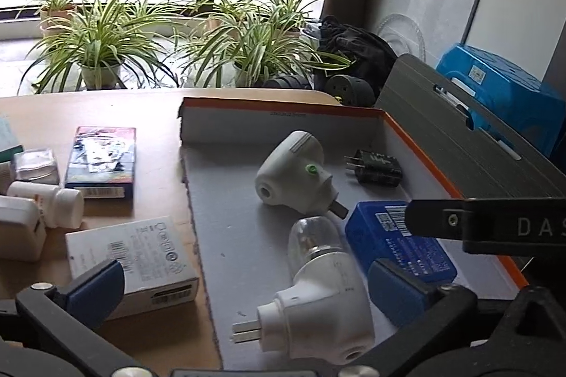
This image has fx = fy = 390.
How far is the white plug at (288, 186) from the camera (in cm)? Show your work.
Real size ≈ 5.8 cm
Opposite edges: (260, 198), (327, 171)
Size in the image = √((327 − 260)² + (198 − 171)²) = 72 px
Distance from the camera = focal length × real size ÷ size in the image = 390 × 5.8 ÷ 72 = 31.4 cm
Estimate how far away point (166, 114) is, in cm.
41.9
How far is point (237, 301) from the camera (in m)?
0.242
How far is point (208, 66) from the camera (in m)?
1.146
